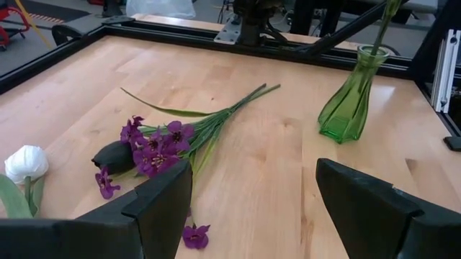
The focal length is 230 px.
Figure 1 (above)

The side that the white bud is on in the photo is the left.
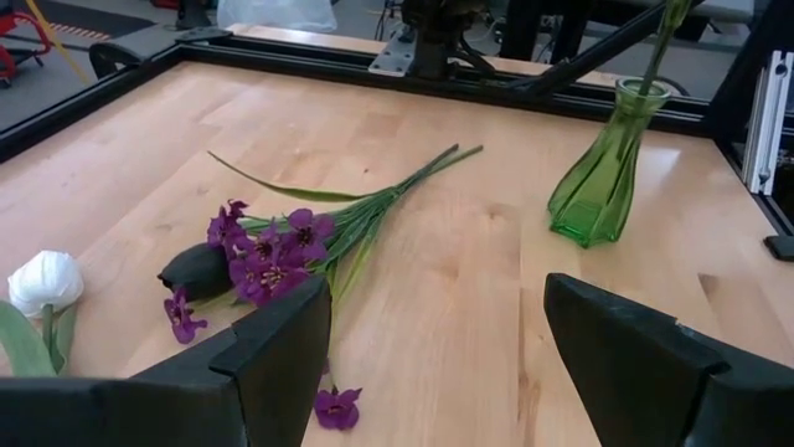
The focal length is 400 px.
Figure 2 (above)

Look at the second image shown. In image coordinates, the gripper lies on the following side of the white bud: right.
